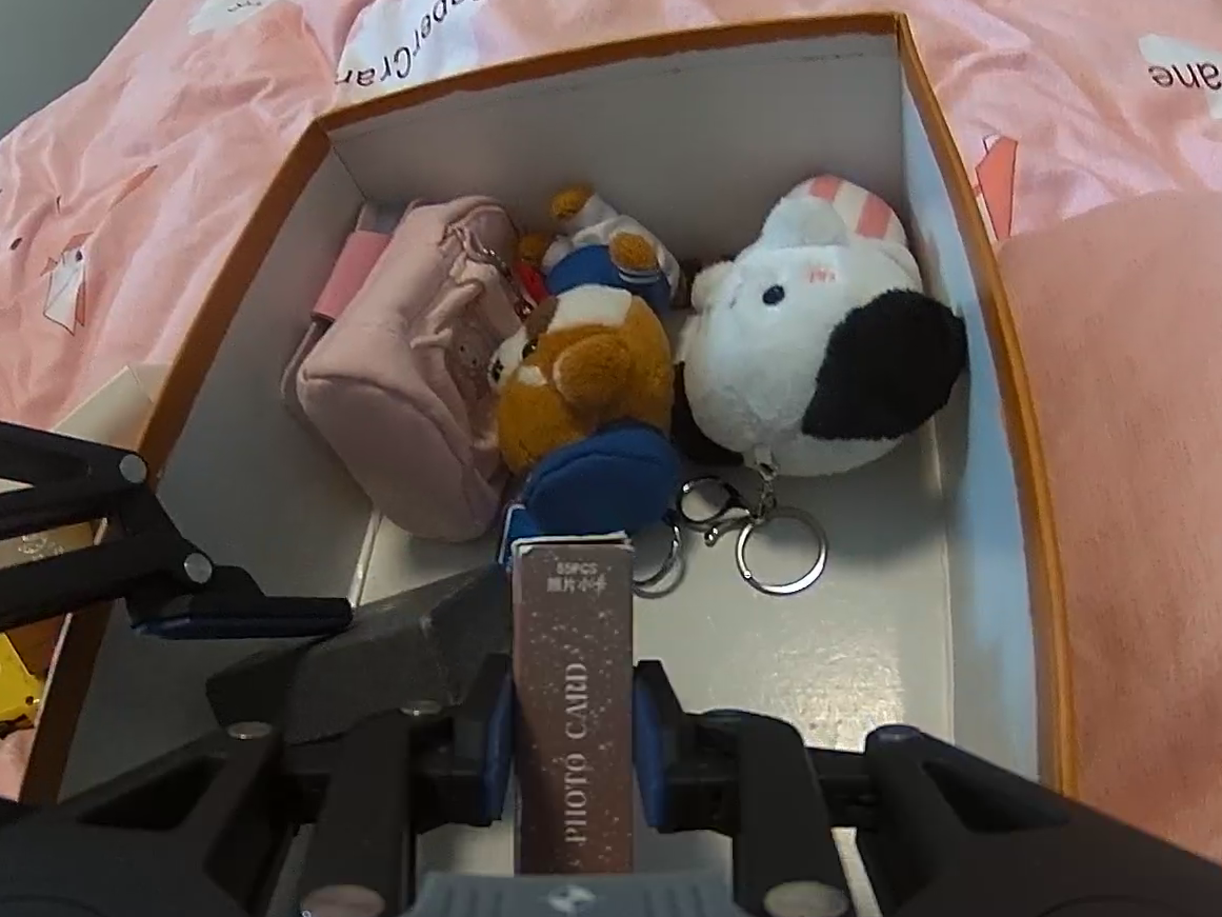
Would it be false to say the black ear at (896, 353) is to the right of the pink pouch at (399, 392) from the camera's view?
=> No
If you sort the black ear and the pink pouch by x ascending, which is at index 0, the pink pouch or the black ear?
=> The pink pouch
